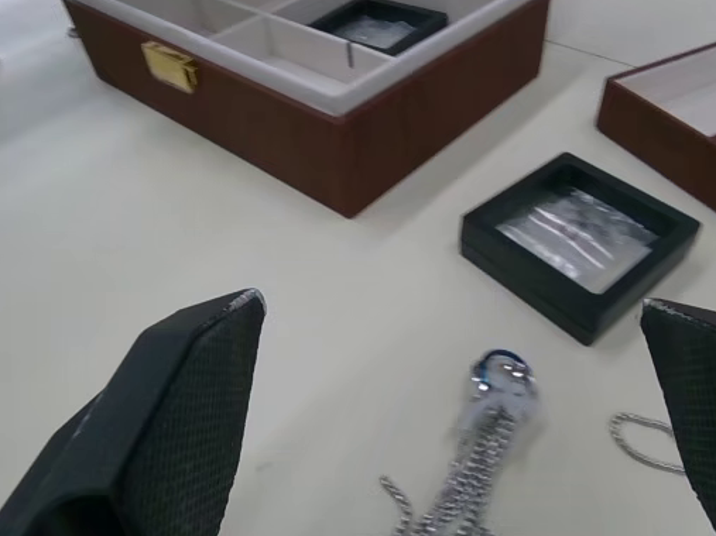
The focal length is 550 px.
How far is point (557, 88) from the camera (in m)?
0.326
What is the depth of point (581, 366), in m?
0.194
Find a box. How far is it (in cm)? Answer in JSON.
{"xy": [332, 114], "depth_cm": 22.0}
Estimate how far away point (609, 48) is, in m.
0.367
